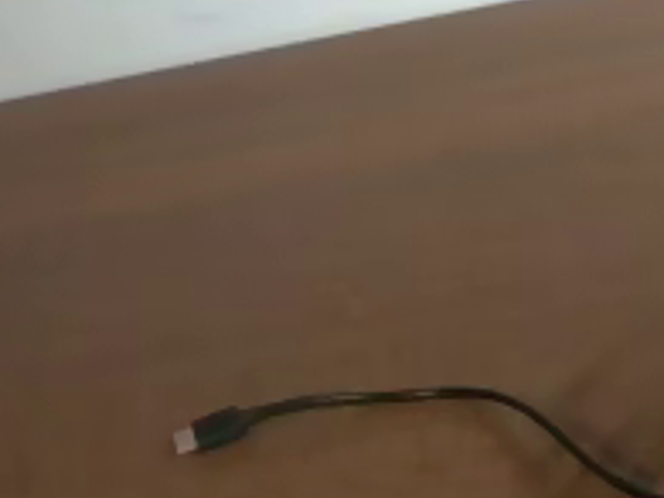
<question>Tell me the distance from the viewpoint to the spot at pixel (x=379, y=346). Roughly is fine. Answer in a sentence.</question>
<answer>The photo places the spot at pixel (x=379, y=346) at a depth of 15 inches.</answer>
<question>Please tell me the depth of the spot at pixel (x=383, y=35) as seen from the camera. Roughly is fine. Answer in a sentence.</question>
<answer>In this image, the depth of the spot at pixel (x=383, y=35) is roughly 24 inches.</answer>
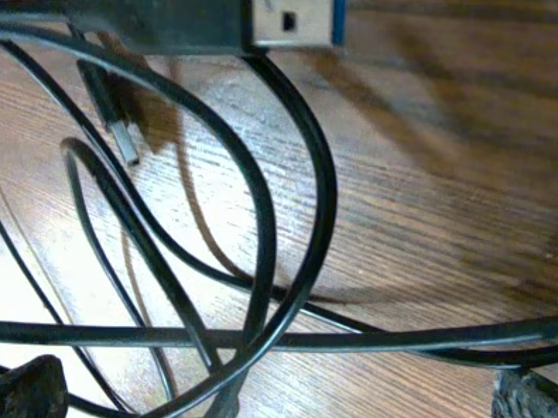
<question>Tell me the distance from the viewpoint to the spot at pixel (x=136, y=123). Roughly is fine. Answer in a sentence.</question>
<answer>The photo places the spot at pixel (x=136, y=123) at a depth of 6 inches.</answer>
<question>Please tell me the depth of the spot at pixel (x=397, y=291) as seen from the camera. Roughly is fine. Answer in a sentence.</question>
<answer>In this image, the depth of the spot at pixel (x=397, y=291) is roughly 4 inches.</answer>
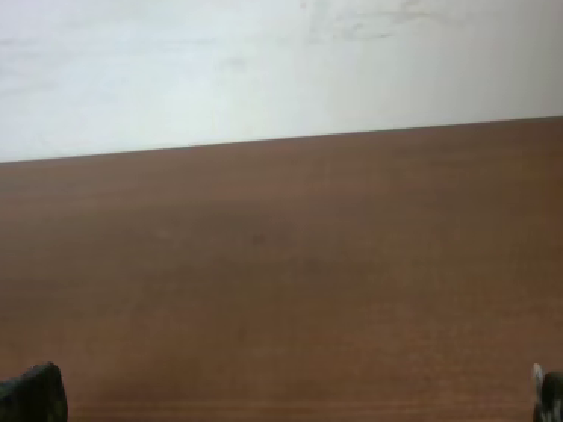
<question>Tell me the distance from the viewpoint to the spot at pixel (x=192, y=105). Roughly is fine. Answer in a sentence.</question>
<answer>The photo places the spot at pixel (x=192, y=105) at a depth of 24 inches.</answer>
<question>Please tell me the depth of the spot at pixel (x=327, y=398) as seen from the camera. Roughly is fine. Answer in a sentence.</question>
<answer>In this image, the depth of the spot at pixel (x=327, y=398) is roughly 11 inches.</answer>
